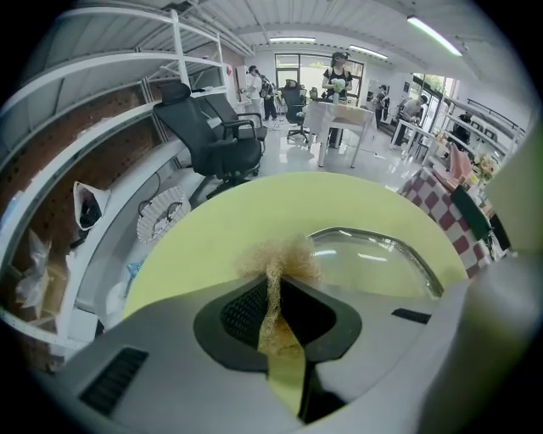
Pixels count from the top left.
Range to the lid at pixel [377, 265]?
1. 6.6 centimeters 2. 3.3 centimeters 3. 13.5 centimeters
3
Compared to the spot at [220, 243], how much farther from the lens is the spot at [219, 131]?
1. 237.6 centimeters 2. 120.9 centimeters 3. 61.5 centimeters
2
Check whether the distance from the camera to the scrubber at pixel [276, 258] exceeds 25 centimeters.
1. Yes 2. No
2
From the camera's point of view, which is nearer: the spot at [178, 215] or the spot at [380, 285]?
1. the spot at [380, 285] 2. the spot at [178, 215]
1
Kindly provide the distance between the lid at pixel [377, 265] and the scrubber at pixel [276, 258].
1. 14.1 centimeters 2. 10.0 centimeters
1
